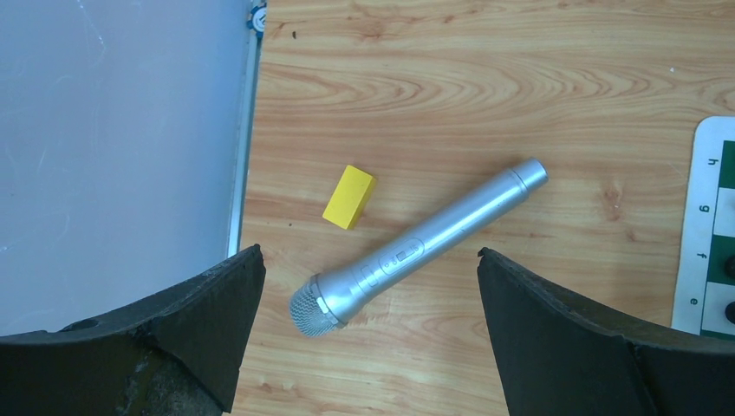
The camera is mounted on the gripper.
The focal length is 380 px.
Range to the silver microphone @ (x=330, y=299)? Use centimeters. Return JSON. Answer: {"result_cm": 29.4}
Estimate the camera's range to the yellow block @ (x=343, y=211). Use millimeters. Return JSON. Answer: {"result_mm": 315}
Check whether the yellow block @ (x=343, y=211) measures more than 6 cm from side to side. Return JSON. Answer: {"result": false}
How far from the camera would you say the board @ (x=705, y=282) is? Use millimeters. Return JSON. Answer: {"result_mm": 288}
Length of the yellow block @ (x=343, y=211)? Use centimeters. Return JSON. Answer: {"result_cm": 4.9}
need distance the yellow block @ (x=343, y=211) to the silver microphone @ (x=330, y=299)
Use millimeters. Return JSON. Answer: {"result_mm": 72}
